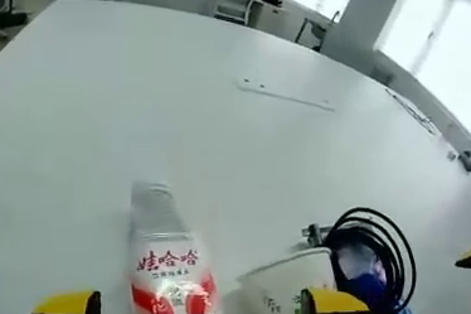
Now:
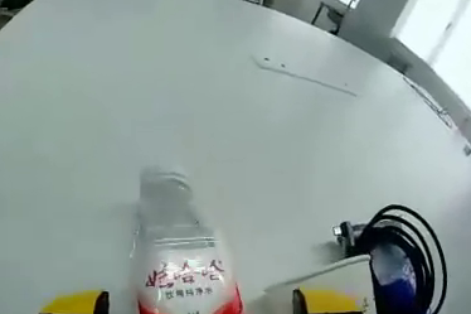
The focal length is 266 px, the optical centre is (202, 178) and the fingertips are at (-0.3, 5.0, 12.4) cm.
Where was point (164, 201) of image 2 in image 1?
[151, 207]
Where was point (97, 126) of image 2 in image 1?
[92, 145]
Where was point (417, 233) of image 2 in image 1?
[385, 233]
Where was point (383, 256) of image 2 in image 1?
[353, 255]
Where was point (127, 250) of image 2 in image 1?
[119, 255]
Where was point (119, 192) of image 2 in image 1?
[110, 202]
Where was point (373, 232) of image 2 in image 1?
[340, 233]
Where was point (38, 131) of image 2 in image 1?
[39, 150]
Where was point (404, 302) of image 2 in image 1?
[374, 294]
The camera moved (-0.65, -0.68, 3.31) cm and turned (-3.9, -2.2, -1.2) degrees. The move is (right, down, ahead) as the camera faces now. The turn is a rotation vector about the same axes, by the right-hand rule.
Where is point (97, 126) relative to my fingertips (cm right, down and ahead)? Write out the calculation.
Match in image 1: (92, 145)
Lens distortion: small
Without the rotation = (92, 145) rotated by (3.9, 2.2, 1.2) degrees = (104, 125)
Parallax in x = 104 − 97 = 7 px, too small to triangulate
Depth by eye ≈ 22.2 cm
Right of the camera ≈ -9.4 cm
Down from the camera ≈ -4.6 cm
Offset = (right, down, depth) − fingertips = (-9.4, -4.6, 22.2) − (-0.3, 5.0, 12.4) = (-9.1, -9.6, 9.8) cm
Between the fingers? no
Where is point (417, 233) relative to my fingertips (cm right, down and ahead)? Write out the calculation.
Match in image 1: (385, 233)
Lens distortion: too large to triangulate
Depth by eye ≈ 19.2 cm
Right of the camera ≈ 21.0 cm
Down from the camera ≈ 5.4 cm
Offset = (right, down, depth) − fingertips = (21.0, 5.4, 19.2) − (-0.3, 5.0, 12.4) = (21.3, 0.4, 6.8) cm
Between the fingers? no
